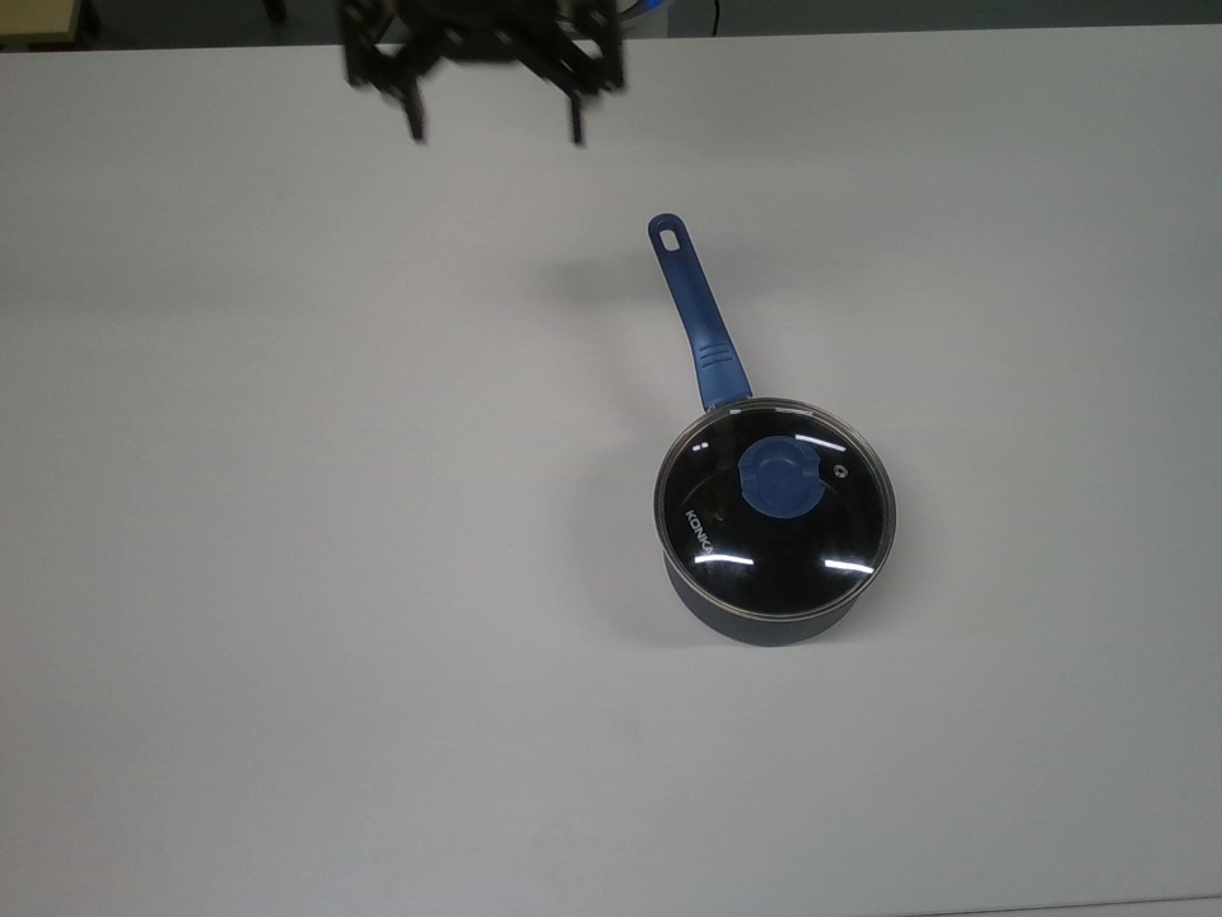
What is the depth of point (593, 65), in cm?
63.0
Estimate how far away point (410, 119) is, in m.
0.65
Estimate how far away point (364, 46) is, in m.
0.60
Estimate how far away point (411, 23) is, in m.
0.59
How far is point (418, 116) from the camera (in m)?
0.65
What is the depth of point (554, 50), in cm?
61.6
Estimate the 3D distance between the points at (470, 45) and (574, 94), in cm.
6.3
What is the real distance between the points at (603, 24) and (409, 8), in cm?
9.9
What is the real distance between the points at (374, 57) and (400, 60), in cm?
1.4
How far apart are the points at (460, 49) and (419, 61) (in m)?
0.02
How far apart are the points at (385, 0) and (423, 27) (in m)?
0.02
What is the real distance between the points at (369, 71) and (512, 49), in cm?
8.4
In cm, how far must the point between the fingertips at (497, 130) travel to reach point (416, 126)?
4.7
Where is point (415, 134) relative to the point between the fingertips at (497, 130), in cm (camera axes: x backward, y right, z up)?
1.3, -4.5, -0.6
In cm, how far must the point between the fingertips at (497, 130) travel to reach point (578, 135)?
5.1
